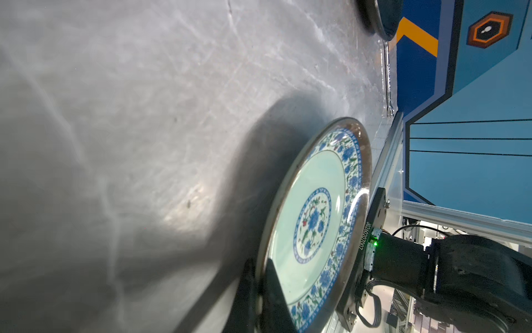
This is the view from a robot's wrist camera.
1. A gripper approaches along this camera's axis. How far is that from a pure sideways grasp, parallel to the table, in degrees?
42°
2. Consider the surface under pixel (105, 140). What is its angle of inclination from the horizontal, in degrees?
0°
